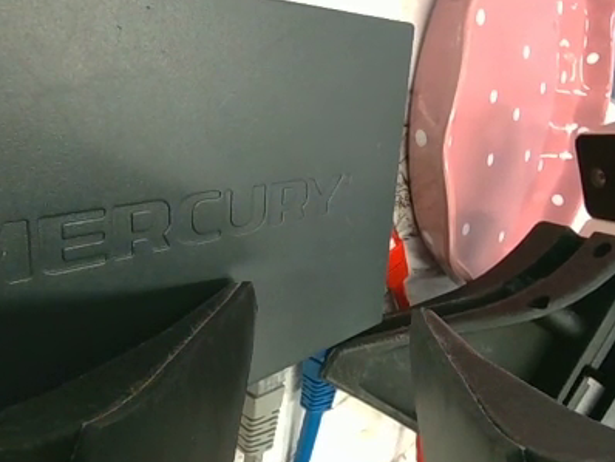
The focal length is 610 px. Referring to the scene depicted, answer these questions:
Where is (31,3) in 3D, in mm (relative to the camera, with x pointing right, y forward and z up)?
(-45, 101, 37)

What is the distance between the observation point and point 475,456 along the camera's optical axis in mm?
75

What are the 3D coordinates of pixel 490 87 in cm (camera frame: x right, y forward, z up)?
(8.1, 26.3, 6.3)

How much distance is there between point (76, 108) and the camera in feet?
0.36

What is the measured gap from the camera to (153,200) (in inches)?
5.05

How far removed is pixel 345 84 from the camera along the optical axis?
0.16 m

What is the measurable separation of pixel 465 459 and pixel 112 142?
8.5 cm

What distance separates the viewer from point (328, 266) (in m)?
0.18

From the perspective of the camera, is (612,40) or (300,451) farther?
(612,40)

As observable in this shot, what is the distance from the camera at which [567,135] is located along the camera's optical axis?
0.35 meters

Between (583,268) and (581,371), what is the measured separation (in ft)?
0.12

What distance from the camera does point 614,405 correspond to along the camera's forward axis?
0.671ft

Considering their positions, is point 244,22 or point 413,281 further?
point 413,281

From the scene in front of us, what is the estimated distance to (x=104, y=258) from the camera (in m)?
0.12

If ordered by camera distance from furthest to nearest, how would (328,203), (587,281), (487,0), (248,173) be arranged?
(487,0), (587,281), (328,203), (248,173)

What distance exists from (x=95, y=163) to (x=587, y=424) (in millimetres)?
94

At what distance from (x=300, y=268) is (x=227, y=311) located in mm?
31

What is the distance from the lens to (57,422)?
0.262ft

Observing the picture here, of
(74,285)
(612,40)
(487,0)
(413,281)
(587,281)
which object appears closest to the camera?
(74,285)

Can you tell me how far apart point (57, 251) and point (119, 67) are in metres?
0.04

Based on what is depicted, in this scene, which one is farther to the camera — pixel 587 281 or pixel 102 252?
pixel 587 281

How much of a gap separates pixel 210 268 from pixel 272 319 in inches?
1.14

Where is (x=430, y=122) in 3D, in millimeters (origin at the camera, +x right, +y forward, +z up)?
(46, 224, 40)
